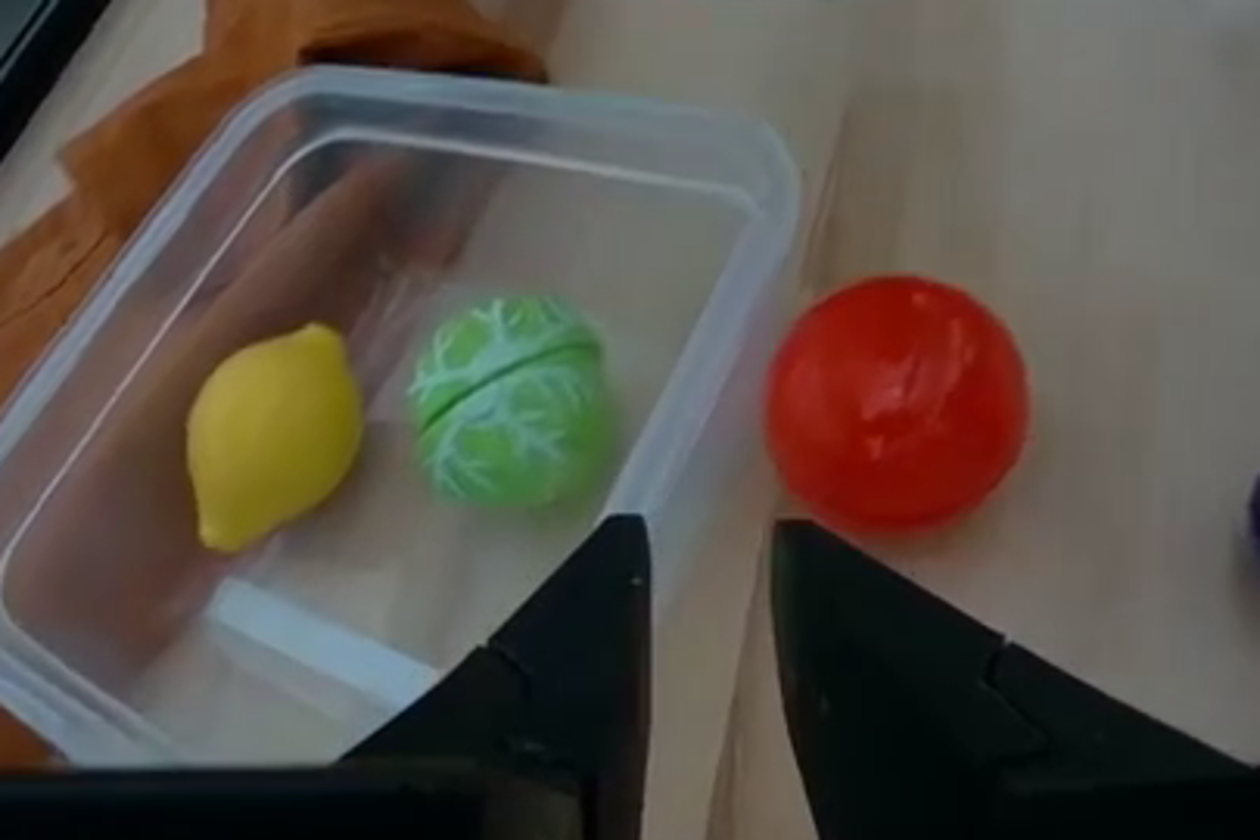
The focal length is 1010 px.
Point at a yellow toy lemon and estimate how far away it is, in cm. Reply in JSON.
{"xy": [278, 409], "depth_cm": 25.6}
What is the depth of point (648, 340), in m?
0.28
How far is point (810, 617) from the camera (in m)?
0.09
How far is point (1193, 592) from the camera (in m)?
0.20
